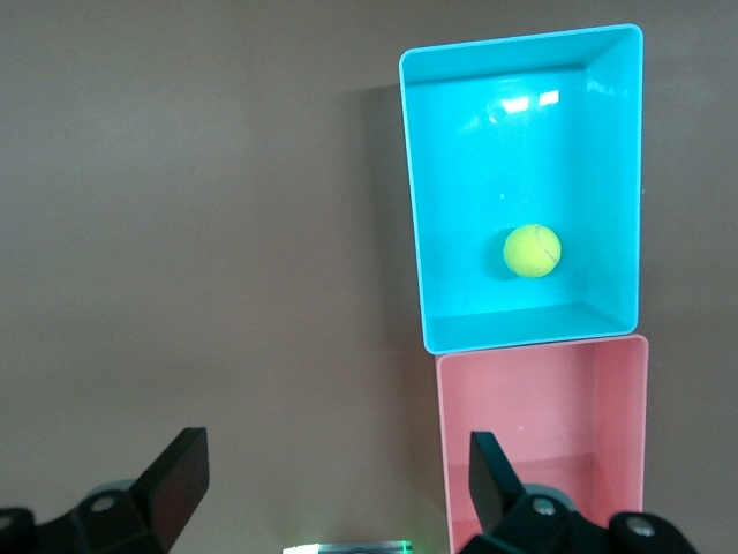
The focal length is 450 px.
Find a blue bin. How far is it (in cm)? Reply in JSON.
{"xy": [524, 124], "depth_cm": 54.2}
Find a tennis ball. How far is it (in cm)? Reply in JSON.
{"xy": [532, 251], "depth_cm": 51.8}
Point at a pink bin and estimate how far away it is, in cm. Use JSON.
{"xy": [562, 404], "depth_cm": 62.0}
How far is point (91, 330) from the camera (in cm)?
59.5
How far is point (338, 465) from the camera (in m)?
0.637
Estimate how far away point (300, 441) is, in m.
0.630
